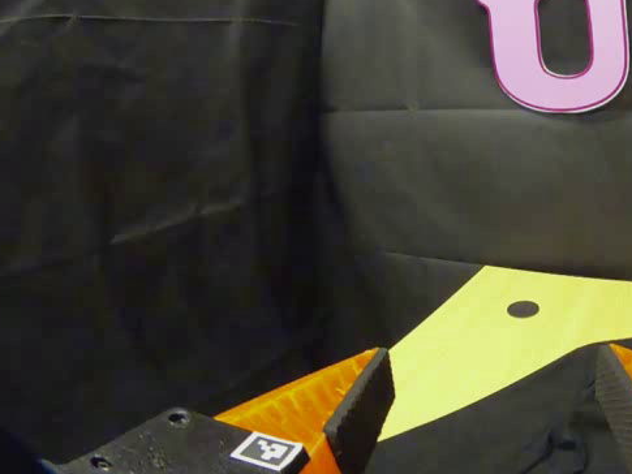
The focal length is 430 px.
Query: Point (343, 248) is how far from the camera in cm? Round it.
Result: 104
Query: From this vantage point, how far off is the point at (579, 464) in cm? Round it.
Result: 28
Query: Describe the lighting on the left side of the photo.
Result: Dim and shadowy
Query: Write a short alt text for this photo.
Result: Gripper jaws before black fabric and a yellow surface
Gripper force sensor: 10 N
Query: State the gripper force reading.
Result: 10 N
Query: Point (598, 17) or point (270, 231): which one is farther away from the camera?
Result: point (270, 231)
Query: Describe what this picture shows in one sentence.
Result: A gripper with orange and black jaws is in front of creased black fabric, with a yellow surface bearing a dark round spot at the right and part of a pink shape with a dark outline at the top.
